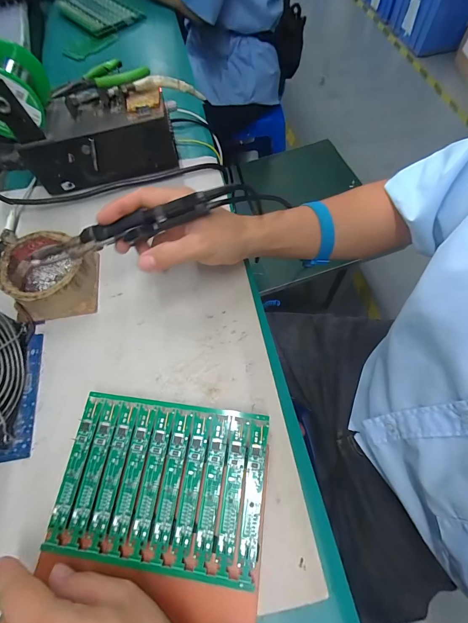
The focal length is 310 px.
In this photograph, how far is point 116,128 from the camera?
36.5cm

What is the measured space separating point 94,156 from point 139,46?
1.277ft

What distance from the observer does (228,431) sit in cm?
26.6

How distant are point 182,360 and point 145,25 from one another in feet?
2.249

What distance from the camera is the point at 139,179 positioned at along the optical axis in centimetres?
41.0

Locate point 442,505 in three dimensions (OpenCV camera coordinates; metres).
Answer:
(0.192, 0.179, 0.283)

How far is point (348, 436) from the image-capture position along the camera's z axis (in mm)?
450

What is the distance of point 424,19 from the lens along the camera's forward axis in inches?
71.28

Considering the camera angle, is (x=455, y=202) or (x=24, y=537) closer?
(x=24, y=537)

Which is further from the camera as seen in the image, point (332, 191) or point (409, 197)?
point (332, 191)

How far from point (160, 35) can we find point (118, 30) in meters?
0.080

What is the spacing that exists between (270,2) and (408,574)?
1141mm

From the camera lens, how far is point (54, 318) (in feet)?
1.107

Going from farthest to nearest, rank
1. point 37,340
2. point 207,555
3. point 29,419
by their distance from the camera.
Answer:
point 37,340 → point 29,419 → point 207,555

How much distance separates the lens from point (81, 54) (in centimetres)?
57.1

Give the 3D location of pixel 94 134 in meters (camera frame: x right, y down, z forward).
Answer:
(-0.164, -0.209, 0.363)

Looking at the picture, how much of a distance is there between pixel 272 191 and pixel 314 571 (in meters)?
0.813

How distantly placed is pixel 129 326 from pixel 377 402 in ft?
1.003

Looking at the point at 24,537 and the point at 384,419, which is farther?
the point at 384,419

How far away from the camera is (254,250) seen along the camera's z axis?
33.1 cm

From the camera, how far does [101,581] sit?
21.3 cm

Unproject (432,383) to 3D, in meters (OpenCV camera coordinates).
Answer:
(0.202, 0.074, 0.315)

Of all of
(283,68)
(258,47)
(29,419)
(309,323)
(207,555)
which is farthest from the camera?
(283,68)
